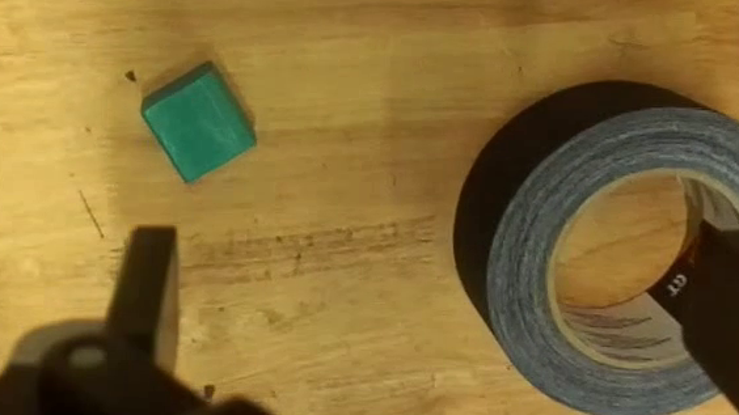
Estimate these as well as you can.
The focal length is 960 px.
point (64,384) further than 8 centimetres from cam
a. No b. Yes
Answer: b. Yes
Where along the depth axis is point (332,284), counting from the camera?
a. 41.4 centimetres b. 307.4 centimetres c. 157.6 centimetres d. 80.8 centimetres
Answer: a. 41.4 centimetres
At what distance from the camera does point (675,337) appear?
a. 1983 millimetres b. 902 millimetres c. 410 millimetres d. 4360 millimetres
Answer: c. 410 millimetres
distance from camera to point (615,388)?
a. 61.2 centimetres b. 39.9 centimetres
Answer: b. 39.9 centimetres
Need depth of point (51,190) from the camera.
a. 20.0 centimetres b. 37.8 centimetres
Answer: b. 37.8 centimetres
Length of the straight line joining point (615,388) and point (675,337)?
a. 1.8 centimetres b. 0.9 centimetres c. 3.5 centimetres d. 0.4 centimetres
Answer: c. 3.5 centimetres
